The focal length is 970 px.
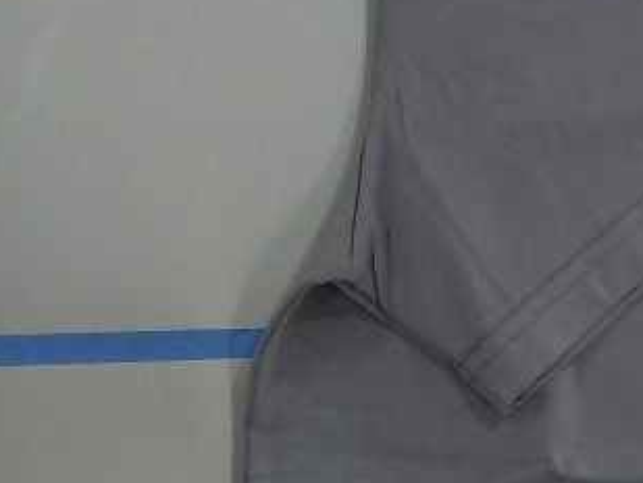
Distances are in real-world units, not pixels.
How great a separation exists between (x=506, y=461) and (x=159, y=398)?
117 millimetres

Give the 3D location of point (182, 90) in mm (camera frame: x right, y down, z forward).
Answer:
(-49, -54, 353)

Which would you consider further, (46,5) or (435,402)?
(46,5)

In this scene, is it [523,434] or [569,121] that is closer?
[523,434]

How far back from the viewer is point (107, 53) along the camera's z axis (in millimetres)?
355

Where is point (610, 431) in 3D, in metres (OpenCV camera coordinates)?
(0.099, 0.066, 0.325)

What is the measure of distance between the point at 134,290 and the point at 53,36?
98 millimetres

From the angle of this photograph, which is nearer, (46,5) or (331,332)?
(331,332)

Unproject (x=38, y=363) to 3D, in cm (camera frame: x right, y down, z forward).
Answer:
(-9.0, 3.9, 32.2)

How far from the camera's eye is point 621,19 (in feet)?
1.224

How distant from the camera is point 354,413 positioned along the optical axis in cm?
32.3

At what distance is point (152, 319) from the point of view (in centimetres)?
32.8

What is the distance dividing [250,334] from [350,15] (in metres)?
0.127

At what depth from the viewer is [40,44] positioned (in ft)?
1.161

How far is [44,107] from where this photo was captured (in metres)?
0.347

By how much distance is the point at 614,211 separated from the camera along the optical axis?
348 mm

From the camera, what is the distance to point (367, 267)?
337 millimetres

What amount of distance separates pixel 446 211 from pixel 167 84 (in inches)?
4.30

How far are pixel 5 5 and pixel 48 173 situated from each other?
66 mm

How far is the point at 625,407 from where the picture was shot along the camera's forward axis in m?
0.328

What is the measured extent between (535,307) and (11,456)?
178 millimetres
